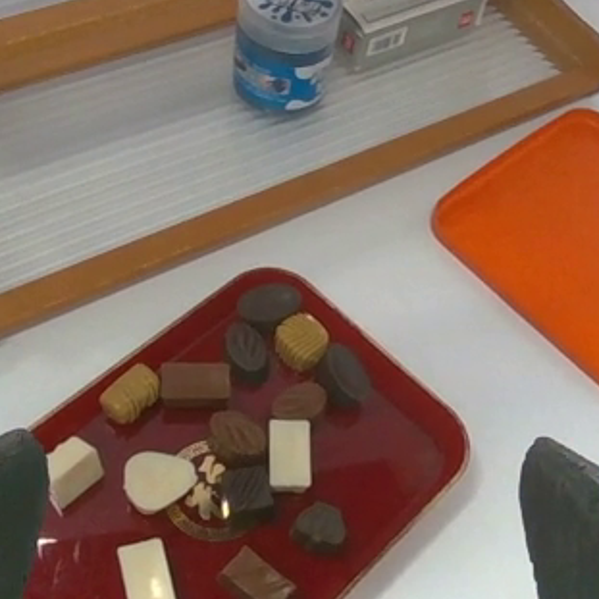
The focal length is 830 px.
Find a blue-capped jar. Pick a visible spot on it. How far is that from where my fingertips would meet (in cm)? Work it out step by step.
Where the fingertips would meet: at (279, 447), depth: about 14.9 cm
Blue-capped jar: at (289, 12), depth: about 50.1 cm
Forward = object depth - fingertip depth = 50.1 - 14.9 = 35.2 cm
Right of the fingertips: about -0.8 cm
Down from the fingertips: about -22.1 cm
Straight-line distance = sqrt(forward^2 + right^2 + down^2) = sqrt(35.2^2 + (-0.8)^2 + (-22.1)^2) = 41.6 cm
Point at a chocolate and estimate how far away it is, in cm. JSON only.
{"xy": [251, 580], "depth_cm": 39.3}
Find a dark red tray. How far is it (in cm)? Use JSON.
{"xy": [386, 445], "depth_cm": 45.3}
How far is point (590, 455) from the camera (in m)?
0.475
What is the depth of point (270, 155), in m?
0.550
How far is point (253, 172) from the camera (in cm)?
54.2
